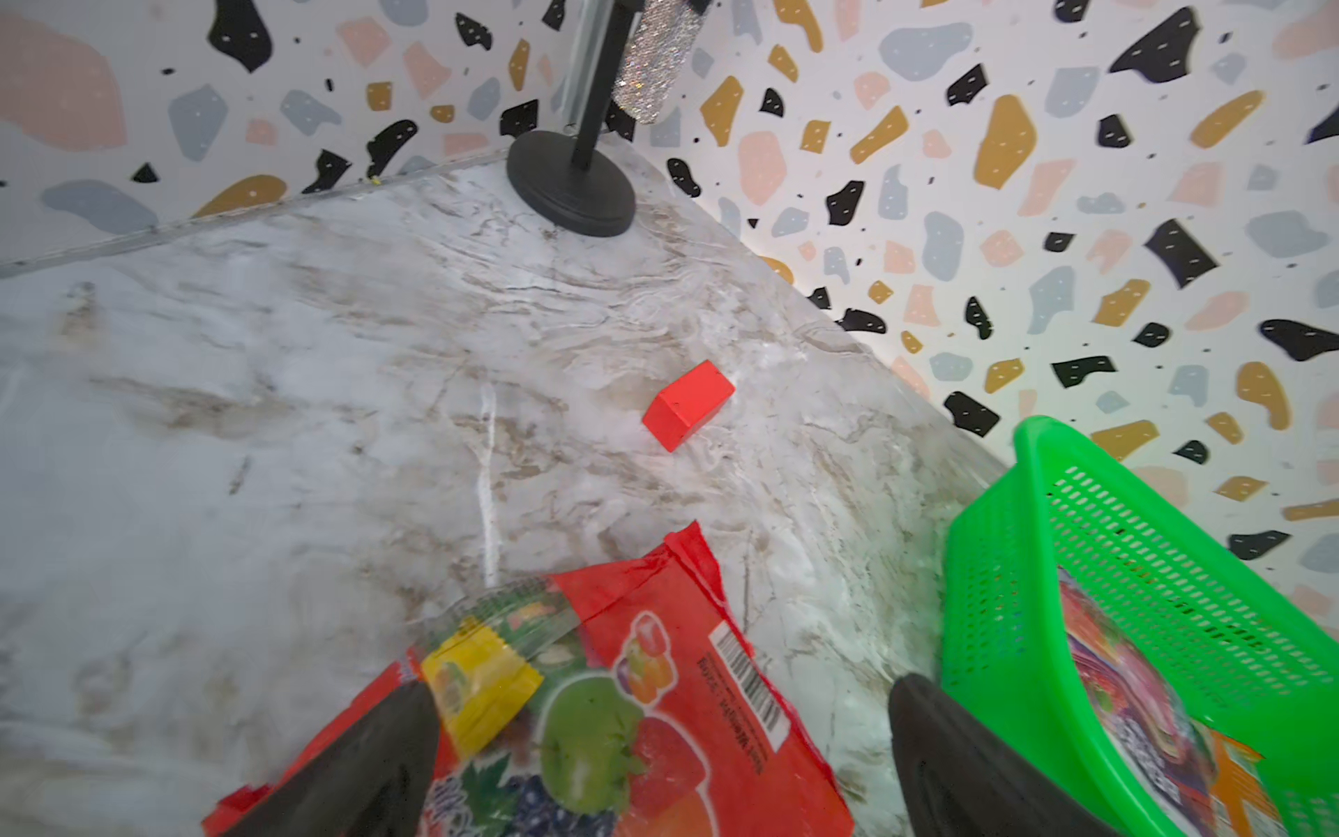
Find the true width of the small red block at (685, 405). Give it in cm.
3.0

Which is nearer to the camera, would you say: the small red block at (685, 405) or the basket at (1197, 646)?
small red block

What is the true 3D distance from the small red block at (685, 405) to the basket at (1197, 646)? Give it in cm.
44.6

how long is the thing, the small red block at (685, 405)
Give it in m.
0.059

